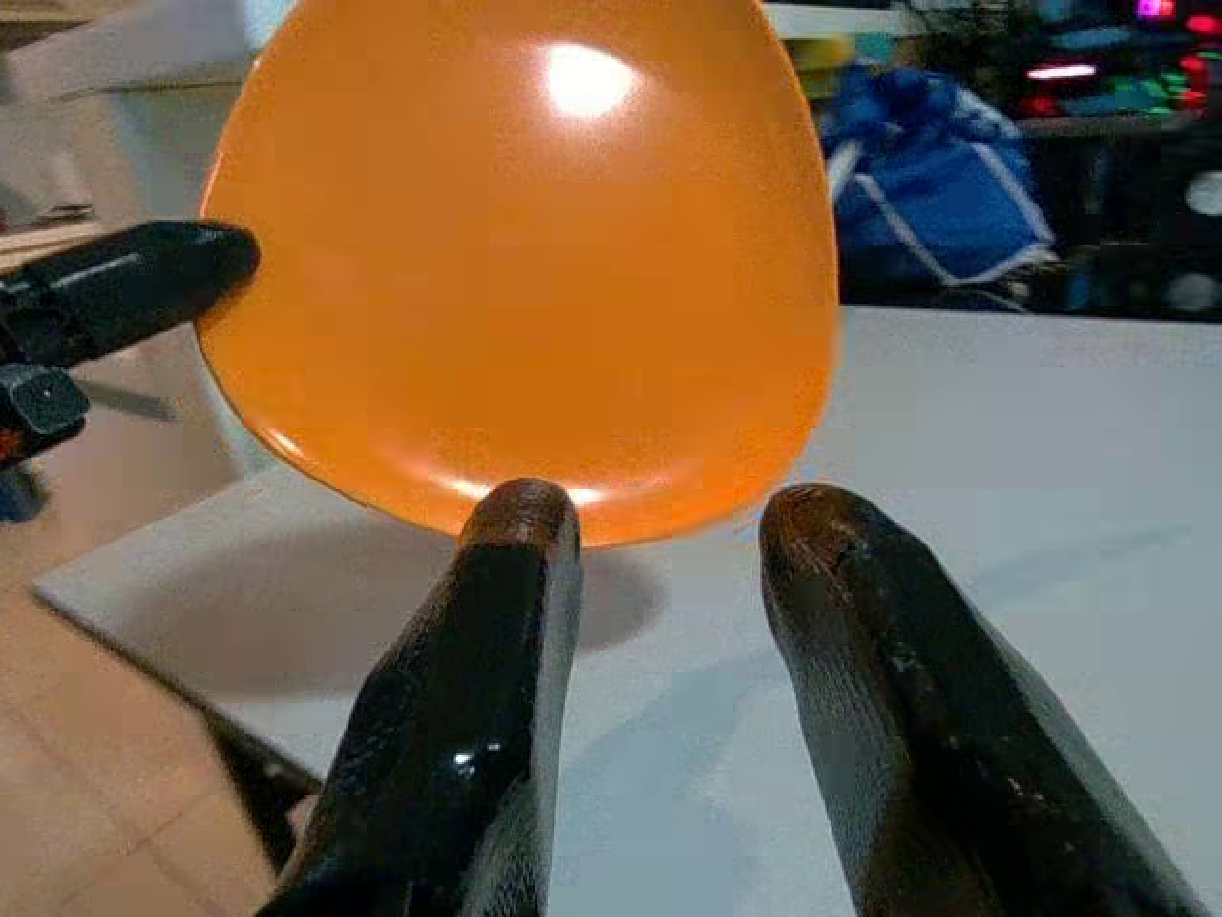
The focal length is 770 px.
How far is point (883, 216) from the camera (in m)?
0.838
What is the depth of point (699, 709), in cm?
30.1
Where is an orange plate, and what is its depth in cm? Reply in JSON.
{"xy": [541, 218], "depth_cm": 26.1}
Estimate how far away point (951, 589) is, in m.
0.070
